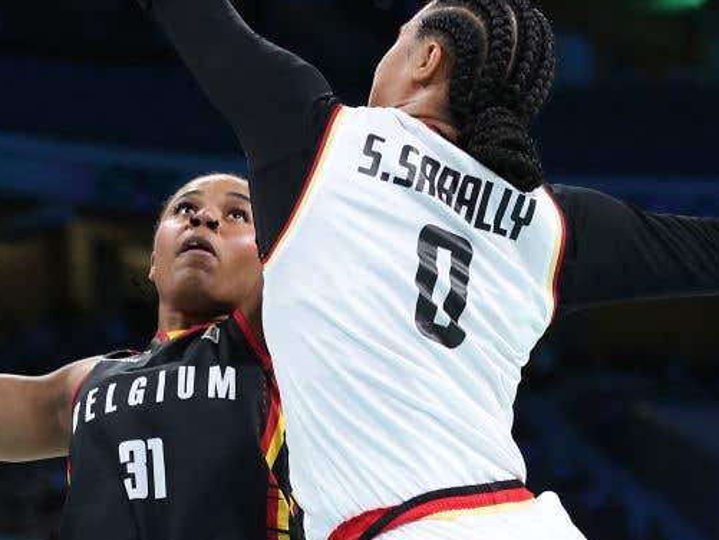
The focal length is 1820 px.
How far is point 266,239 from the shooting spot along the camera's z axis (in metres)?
3.01

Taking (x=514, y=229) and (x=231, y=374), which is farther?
(x=231, y=374)

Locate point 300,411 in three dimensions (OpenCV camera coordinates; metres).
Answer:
(-0.10, 0.23, 2.99)

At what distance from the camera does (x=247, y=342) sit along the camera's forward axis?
13.8 feet

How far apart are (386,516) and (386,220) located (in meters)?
0.48

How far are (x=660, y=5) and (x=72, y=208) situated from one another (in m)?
11.1

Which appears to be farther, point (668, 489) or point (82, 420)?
point (668, 489)

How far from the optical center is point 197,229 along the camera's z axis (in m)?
4.35

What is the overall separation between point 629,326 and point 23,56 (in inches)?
421

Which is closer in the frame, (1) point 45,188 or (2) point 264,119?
(2) point 264,119

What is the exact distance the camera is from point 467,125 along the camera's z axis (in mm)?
3086

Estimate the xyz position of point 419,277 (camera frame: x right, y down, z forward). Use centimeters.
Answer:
(10, 1, 296)

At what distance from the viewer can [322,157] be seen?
2.95 meters

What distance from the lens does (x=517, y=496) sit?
296cm

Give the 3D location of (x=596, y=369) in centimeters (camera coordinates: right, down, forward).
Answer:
(333, 141, 2583)

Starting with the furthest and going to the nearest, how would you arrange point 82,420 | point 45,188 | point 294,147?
point 45,188
point 82,420
point 294,147

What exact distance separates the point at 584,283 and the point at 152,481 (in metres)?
1.28

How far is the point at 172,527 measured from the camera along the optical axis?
13.0ft

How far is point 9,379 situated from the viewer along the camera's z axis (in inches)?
169

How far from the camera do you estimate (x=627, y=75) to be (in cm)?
2732

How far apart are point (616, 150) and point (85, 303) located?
7865mm

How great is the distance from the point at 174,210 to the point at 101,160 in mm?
19394

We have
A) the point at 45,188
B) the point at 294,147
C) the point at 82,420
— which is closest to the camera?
the point at 294,147
